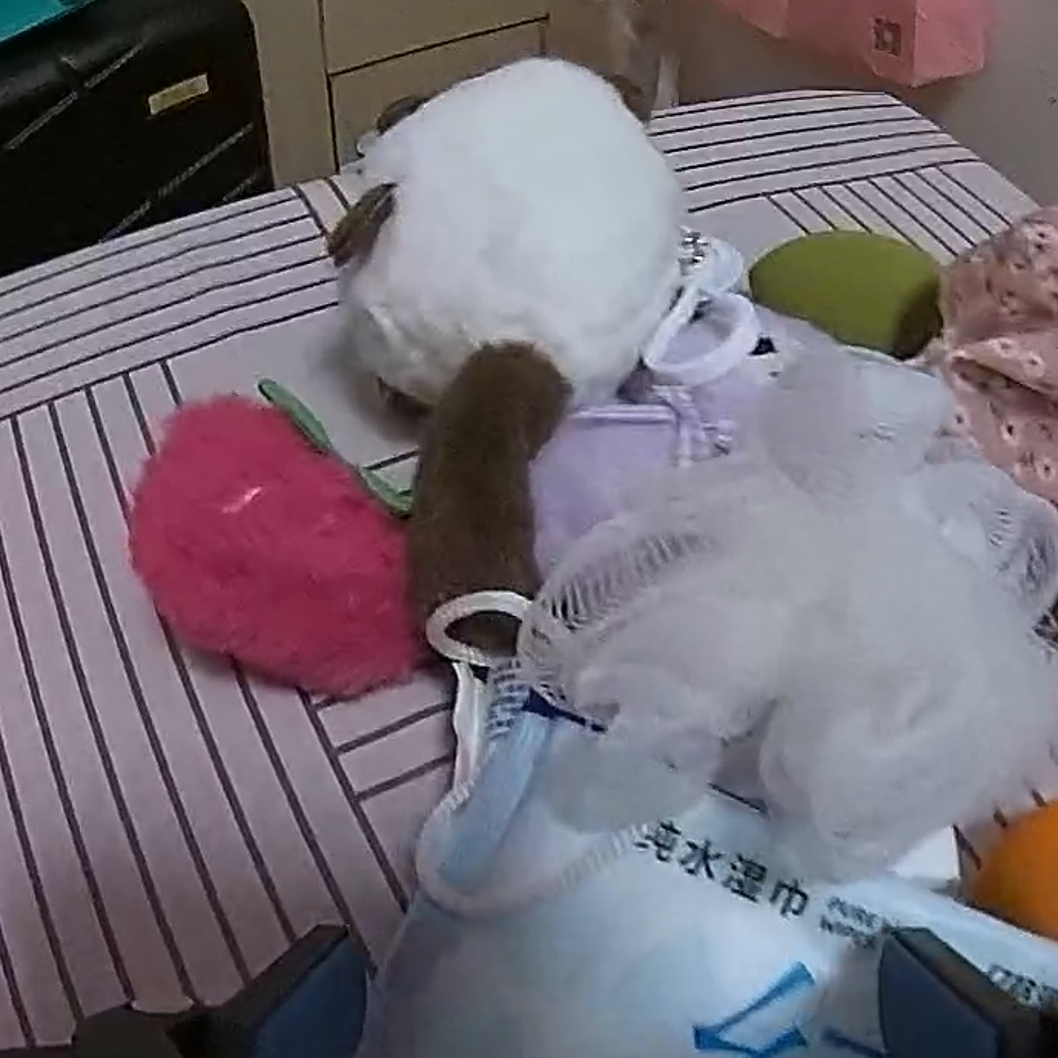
Prompt: Making a two-panel strip of the pale blue wet wipes pack and the pink fuzzy plush arranged as they are in the photo, which panel goes on the left, the pale blue wet wipes pack or the pink fuzzy plush?
Response: the pink fuzzy plush

Prompt: Going to the green sponge after the white plush toy, would the gripper head left or right?
Response: right

Prompt: Which would be the incorrect pick if the instruction was 'take the one on the right in this view', the pale blue wet wipes pack or the pink fuzzy plush?
Response: the pink fuzzy plush

Prompt: In a mirror-image copy of this photo, is the white plush toy to the left or right of the green sponge?
Response: right

Prompt: Scanning the photo from top to bottom, which of the white plush toy or the face mask would you reach first?
Response: the white plush toy

Prompt: A crop window starts centred on the image; to bring it closer to the black suitcase at 42,146, should it slide right or left?
Response: left

